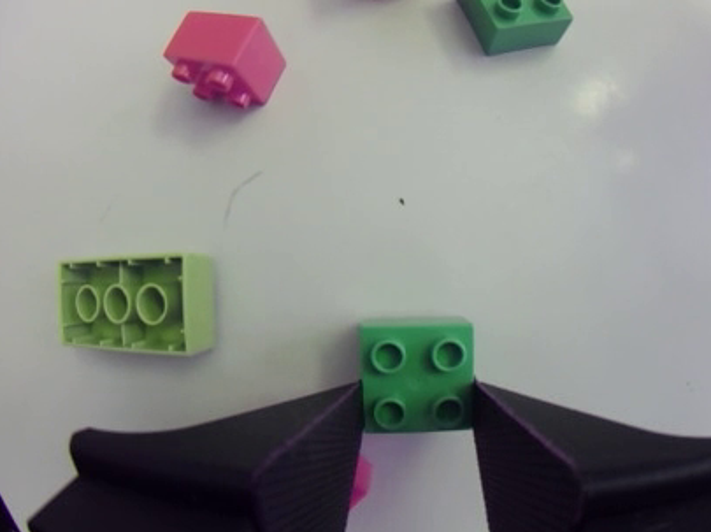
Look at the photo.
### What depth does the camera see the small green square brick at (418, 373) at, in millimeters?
107 millimeters.

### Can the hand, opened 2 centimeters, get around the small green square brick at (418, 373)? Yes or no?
no

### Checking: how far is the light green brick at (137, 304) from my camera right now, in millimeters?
It's about 105 millimeters away.

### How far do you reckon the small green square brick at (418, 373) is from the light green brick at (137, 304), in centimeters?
~9.1 centimeters

